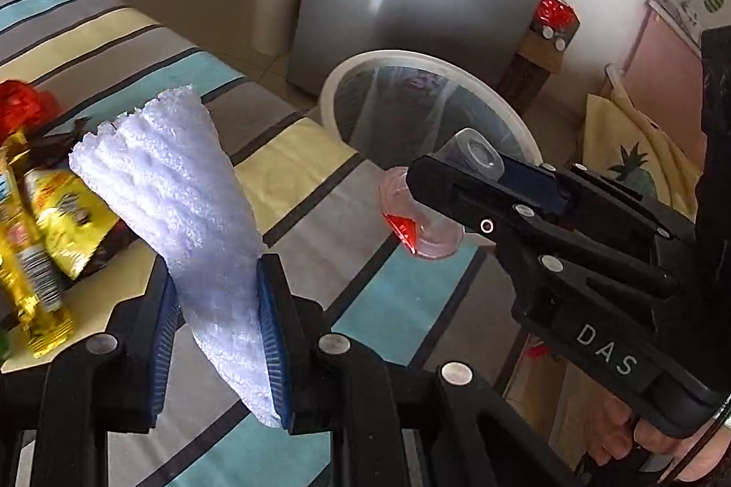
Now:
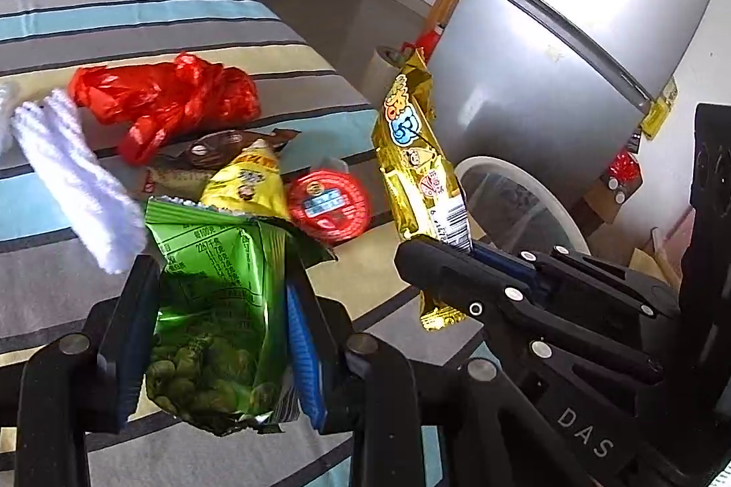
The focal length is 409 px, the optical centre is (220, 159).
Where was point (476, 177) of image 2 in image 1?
[363, 76]
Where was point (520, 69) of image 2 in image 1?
out of view
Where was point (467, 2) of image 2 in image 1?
out of view
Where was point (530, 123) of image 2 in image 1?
out of view
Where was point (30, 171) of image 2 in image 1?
out of view
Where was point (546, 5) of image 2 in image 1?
out of view
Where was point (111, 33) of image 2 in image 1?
out of view
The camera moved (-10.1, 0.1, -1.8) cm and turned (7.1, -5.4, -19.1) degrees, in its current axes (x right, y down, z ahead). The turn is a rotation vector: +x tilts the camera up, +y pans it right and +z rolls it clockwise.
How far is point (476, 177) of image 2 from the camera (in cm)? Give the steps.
Same point in image 1: (363, 76)
Lens distortion: too large to triangulate
Depth by eye ≈ 41.3 cm
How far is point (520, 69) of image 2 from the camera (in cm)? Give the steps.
Same point in image 1: out of view, so can't triangulate
Depth by eye ≈ 65.2 cm
